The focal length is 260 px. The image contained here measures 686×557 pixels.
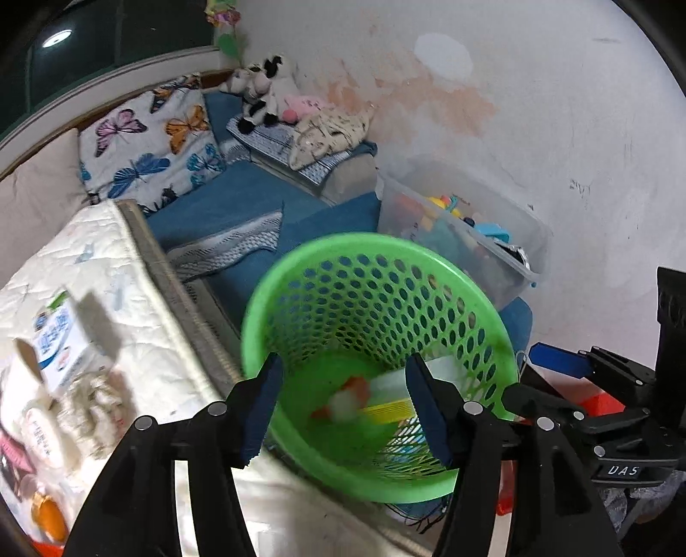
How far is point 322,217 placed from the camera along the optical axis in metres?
0.809

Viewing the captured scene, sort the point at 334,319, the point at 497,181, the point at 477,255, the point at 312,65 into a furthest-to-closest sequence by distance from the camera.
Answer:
the point at 312,65
the point at 497,181
the point at 477,255
the point at 334,319

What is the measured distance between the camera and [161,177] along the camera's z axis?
0.738 m

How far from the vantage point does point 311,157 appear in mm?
759

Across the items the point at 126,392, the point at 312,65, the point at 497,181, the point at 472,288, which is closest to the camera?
the point at 126,392

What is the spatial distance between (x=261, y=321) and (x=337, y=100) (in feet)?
3.266

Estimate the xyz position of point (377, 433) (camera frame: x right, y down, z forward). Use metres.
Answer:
(0.057, 0.228, 0.379)

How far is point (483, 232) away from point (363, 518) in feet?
2.311

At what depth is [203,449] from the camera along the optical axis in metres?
0.055

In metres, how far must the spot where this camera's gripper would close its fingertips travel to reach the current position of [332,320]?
0.242

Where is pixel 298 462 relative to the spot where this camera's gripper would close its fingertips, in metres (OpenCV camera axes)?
(-0.029, 0.078, 0.016)

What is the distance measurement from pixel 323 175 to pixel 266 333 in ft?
2.248

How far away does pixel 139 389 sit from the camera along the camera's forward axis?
6.06 inches

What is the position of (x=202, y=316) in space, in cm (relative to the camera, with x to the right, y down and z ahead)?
(-13.4, 2.4, 22.8)

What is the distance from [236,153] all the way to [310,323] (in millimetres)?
1058

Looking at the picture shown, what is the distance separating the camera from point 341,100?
824 millimetres

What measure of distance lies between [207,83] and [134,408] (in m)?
1.277

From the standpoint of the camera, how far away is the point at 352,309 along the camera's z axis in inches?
14.45

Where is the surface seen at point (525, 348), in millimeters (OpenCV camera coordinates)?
(522, 163, 612)

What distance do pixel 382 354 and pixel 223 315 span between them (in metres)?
0.356

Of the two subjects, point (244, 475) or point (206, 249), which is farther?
point (206, 249)

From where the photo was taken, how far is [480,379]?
0.851ft

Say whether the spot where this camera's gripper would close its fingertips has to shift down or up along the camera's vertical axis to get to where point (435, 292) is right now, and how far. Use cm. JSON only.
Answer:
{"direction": "up", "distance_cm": 3.3}

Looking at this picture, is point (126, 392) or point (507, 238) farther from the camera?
point (507, 238)

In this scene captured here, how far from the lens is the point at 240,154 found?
1.042 m

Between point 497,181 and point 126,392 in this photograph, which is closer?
point 126,392

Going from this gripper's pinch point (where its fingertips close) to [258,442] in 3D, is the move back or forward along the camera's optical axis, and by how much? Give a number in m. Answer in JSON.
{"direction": "back", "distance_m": 0.058}
